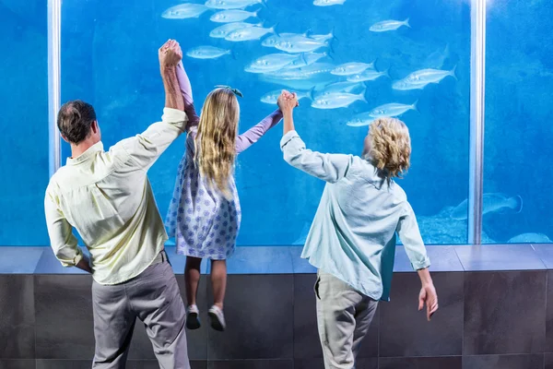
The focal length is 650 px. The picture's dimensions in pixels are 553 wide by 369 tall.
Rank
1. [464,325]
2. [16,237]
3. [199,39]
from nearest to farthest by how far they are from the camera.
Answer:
[464,325]
[16,237]
[199,39]

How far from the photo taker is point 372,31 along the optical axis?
20.5 ft

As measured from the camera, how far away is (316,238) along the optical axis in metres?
2.91

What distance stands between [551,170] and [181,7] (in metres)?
4.65

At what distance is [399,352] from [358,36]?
335cm

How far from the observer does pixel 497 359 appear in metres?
3.92

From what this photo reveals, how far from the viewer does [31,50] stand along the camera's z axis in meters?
4.67

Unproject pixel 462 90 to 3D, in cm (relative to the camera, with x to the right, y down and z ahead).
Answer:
(190, -96, 662)

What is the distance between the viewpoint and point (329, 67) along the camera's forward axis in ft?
19.5

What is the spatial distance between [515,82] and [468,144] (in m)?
1.18

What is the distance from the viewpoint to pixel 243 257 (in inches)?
155

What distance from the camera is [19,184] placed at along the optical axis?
4.86 meters

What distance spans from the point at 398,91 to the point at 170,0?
8.63ft

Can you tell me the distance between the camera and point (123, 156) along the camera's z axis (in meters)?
2.60

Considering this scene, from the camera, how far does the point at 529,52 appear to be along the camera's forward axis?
5734 millimetres

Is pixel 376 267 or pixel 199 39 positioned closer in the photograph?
pixel 376 267

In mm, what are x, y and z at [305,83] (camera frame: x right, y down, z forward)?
(268, -933, 5984)

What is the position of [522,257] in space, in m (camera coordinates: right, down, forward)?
(1.51, 0.45, 3.99)

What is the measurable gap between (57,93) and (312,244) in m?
2.59

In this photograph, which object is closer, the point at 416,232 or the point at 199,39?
the point at 416,232

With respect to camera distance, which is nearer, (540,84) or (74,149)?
(74,149)

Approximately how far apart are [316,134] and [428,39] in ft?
4.37

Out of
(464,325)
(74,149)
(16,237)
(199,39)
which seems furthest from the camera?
(199,39)
